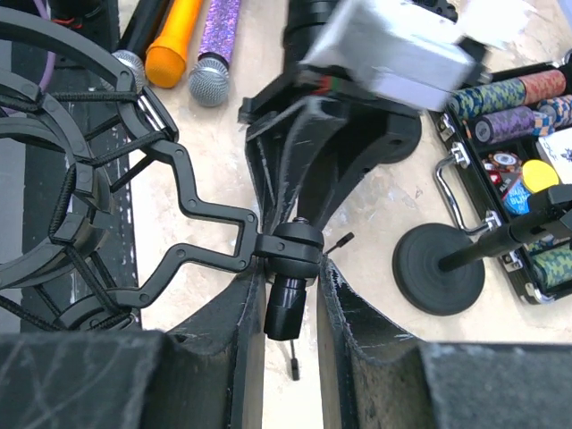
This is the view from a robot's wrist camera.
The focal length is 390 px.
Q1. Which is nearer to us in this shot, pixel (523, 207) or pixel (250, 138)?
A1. Pixel (250, 138)

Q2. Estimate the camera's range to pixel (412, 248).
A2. About 0.444 m

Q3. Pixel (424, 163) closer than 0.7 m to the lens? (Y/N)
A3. Y

